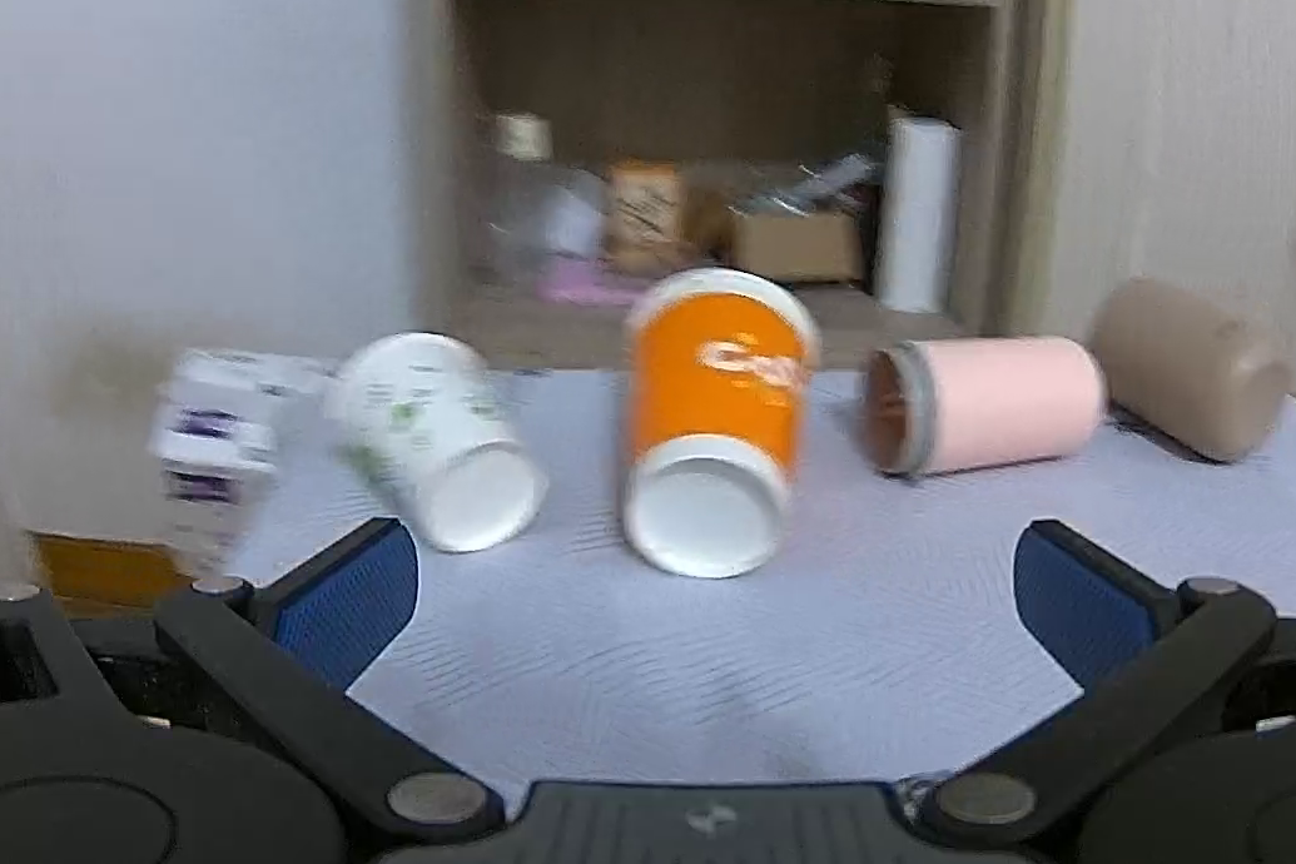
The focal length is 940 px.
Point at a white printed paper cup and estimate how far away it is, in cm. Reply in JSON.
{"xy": [418, 415], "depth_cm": 36.0}
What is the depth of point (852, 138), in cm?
105.1
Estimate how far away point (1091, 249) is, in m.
0.759
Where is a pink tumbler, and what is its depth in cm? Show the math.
Location: (947, 403)
Edges: (982, 341), (987, 466)
Apparent size = sqrt((987 - 982)**2 + (466 - 341)**2) = 125 px
Actual size ~ 5.9 cm
Distance = focal length * actual size / apparent size = 940 * 5.9 / 125 = 44.4 cm
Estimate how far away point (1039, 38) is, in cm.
72.1
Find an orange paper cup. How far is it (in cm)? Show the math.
Location: (725, 353)
Edges: (627, 421), (801, 423)
Apparent size = sqrt((801 - 627)**2 + (423 - 421)**2) = 174 px
Actual size ~ 7.1 cm
Distance = focal length * actual size / apparent size = 940 * 7.1 / 174 = 38.4 cm
